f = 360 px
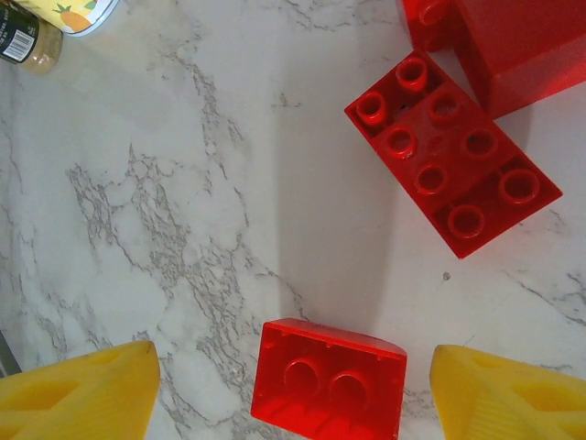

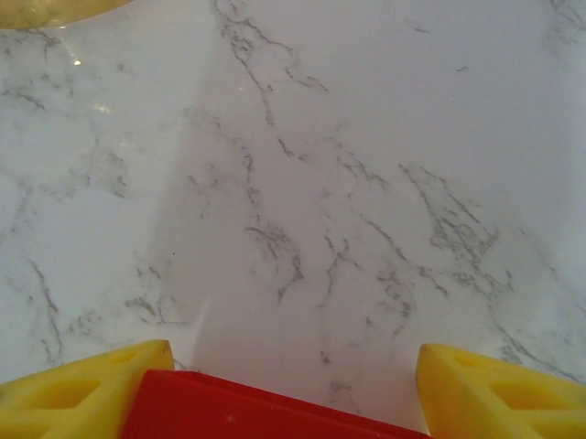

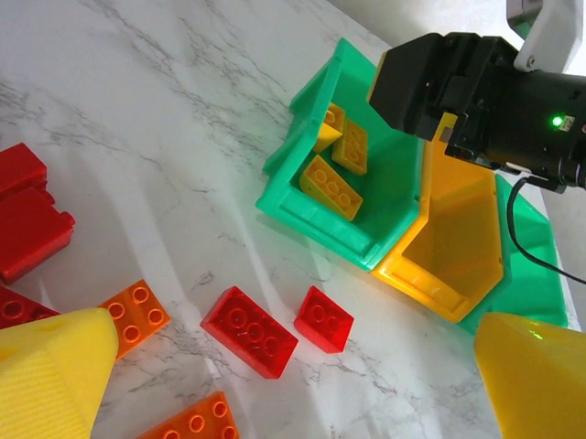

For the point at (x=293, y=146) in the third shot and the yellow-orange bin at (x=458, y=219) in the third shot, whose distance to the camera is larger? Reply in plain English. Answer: I think the yellow-orange bin at (x=458, y=219) in the third shot.
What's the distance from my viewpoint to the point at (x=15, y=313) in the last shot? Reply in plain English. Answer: About 18.0 centimeters from the camera.
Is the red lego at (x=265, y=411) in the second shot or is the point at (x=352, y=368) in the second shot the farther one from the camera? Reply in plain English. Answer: The point at (x=352, y=368) in the second shot, it's more distant.
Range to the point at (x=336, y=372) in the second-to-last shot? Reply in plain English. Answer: It's roughly 9.7 centimeters from the lens.
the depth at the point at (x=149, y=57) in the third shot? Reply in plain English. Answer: Somewhere near 30.4 centimeters.
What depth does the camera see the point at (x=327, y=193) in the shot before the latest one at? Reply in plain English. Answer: Close to 11.8 centimeters.
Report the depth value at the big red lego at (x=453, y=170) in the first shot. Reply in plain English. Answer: The depth is 10.6 centimeters.
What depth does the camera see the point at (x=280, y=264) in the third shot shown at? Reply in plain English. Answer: Depth: 30.3 centimeters.
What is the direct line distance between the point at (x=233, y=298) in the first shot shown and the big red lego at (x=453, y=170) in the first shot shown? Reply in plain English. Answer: They're about 10.2 centimeters apart.
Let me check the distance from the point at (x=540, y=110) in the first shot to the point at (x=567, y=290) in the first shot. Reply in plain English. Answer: It's about 5.7 centimeters.
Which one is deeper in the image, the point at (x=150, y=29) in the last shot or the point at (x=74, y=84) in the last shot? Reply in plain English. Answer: The point at (x=150, y=29) in the last shot is more distant.
